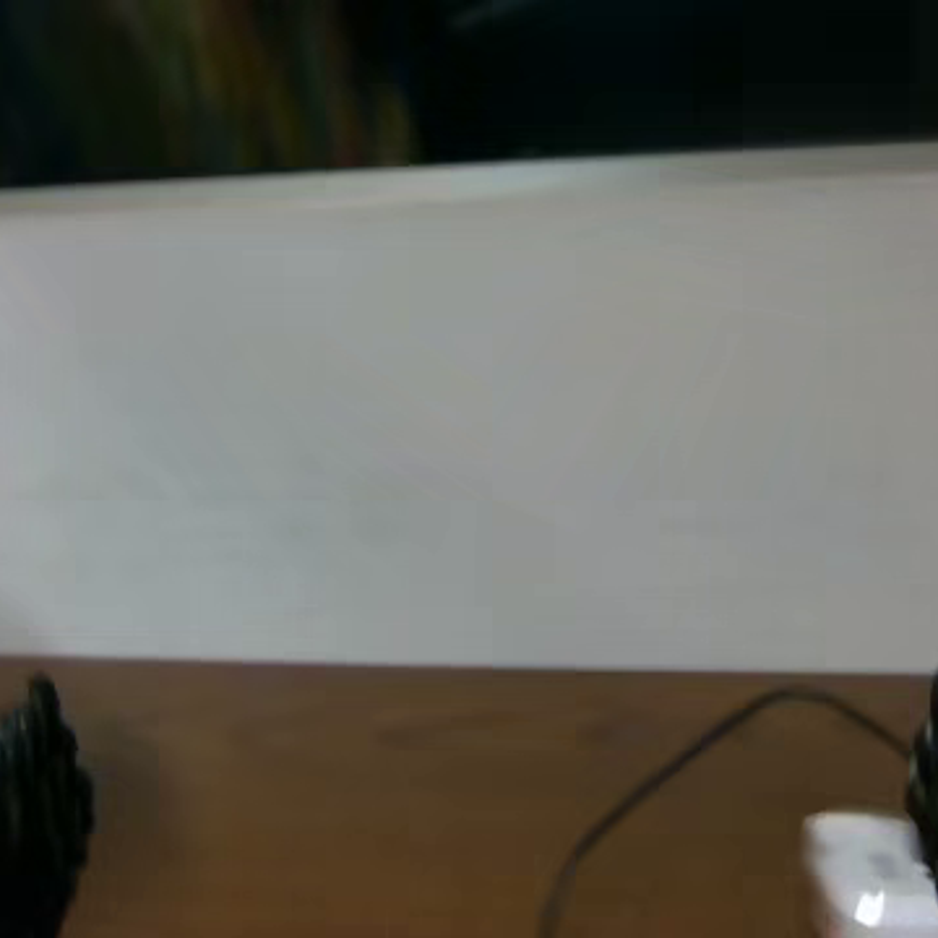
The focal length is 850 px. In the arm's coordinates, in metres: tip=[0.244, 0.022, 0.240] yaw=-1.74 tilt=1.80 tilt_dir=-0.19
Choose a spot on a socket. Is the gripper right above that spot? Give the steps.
Socket: pixel (871, 884)
Going straight down, the gripper lands: below the image
Gap right in the image ≈ 0.144 m
Gap up in the image ≈ 0.217 m
Image right, in the arm's axes = (cos(yaw), sin(yaw)) = (cos(-1.74), sin(-1.74)) = (-0.168, -0.986)
Image up, in the arm's axes = (-sin(yaw), cos(yaw)) = (0.986, -0.168)
Move = gap right × image right + gap up × image up = 0.144 × (-0.168, -0.986) + 0.217 × (0.986, -0.168) = (0.190, -0.178) m
New position = tip + move = (0.244, 0.022) + (0.190, -0.178) = (0.434, -0.156) m
Length of the move = √(0.190² + (-0.178)²) = 0.260 m
Lined up (within 0.02 m)? 0.260 ≥ 0.02, so no
